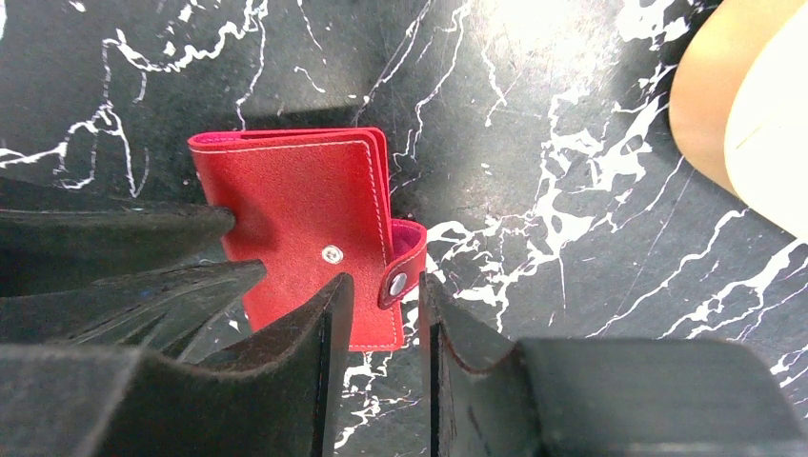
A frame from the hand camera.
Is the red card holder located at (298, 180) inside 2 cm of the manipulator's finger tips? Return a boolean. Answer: False
